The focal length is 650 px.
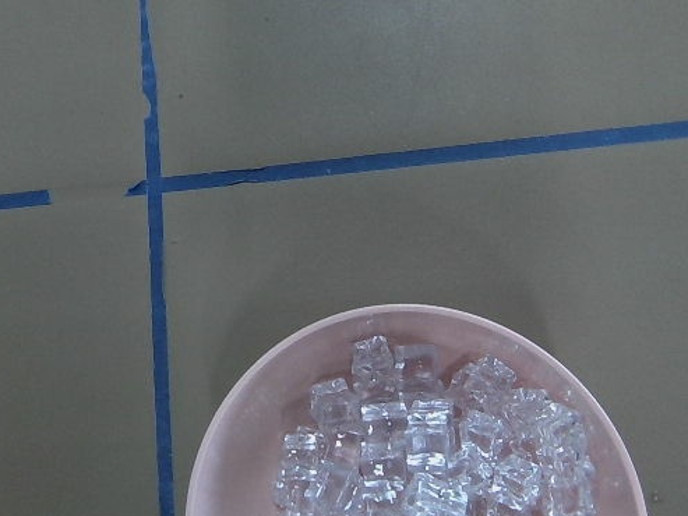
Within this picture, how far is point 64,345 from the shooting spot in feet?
1.354

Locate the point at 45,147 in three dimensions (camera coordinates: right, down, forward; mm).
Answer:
(-200, -74, 423)

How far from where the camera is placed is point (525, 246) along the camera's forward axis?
38.8cm

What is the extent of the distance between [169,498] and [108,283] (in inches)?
5.48

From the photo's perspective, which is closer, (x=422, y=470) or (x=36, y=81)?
(x=422, y=470)

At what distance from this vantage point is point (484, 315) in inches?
15.26

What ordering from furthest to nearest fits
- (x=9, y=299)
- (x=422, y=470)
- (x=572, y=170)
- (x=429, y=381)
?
(x=9, y=299) > (x=572, y=170) > (x=429, y=381) > (x=422, y=470)

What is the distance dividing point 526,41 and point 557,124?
0.182ft

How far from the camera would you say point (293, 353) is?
1.019 ft

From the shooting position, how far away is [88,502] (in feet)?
1.329

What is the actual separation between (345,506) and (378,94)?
0.241 metres

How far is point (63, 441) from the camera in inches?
16.11

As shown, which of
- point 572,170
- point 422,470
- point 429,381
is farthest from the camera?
point 572,170

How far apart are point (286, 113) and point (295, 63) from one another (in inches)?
1.31

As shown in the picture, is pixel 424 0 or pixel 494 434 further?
pixel 424 0

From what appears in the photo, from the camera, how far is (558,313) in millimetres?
383

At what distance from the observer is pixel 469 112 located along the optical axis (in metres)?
0.396

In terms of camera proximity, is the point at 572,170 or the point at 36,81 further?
the point at 36,81

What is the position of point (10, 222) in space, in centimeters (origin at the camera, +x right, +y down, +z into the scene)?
(-22.2, -2.4, 42.2)

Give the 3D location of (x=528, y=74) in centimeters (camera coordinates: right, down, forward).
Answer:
(11.2, -11.2, 39.3)

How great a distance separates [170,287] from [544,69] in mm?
269

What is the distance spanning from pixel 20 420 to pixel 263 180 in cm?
22.0

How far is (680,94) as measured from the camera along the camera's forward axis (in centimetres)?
38.4
